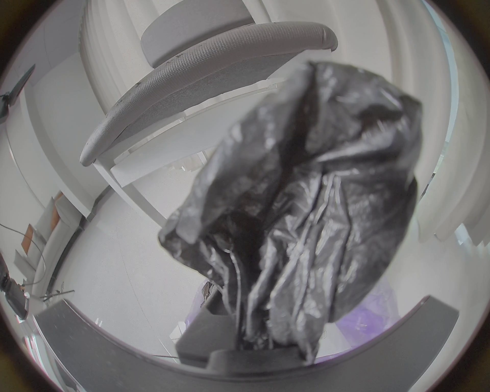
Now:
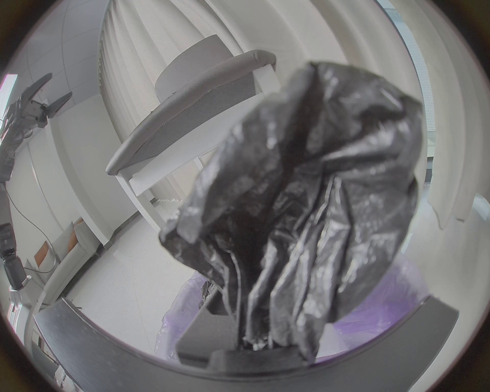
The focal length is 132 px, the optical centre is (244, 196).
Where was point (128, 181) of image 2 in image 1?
[109, 169]
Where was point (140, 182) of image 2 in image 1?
[126, 172]
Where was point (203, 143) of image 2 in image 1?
[216, 133]
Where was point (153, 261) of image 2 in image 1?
[140, 235]
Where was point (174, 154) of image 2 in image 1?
[171, 143]
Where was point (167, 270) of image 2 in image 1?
[155, 245]
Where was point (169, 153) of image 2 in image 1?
[165, 142]
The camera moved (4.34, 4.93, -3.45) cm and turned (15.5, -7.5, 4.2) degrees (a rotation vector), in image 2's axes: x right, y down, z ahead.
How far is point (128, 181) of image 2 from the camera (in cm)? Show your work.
Same point in image 1: (109, 169)
Lens distortion: too large to triangulate
Depth ≈ 21.3 cm
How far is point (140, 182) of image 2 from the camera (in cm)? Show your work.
Same point in image 1: (126, 172)
Lens distortion: too large to triangulate
Depth ≈ 21.1 cm
